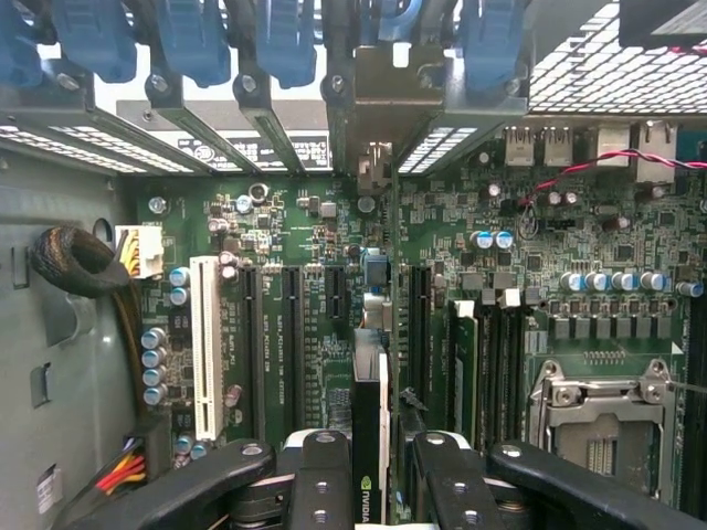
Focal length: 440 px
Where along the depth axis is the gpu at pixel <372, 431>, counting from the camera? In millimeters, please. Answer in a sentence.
The estimated depth of the gpu at pixel <372, 431> from the camera is 124 mm.

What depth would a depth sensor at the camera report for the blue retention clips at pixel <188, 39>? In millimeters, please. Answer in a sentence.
The blue retention clips at pixel <188, 39> sit 85 mm from the camera.

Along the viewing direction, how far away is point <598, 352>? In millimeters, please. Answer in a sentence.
The z-distance from the camera to point <598, 352> is 217 mm.

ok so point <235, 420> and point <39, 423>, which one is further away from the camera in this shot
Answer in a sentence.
As for point <235, 420> and point <39, 423>, the farther away is point <235, 420>.

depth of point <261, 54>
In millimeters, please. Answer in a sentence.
The distance from the camera to point <261, 54> is 87 mm.

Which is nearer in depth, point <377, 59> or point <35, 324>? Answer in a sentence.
Of point <35, 324> and point <377, 59>, the one nearer the lens is point <377, 59>.

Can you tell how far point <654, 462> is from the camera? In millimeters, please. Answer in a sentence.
Judging by eye, point <654, 462> is 221 mm from the camera.

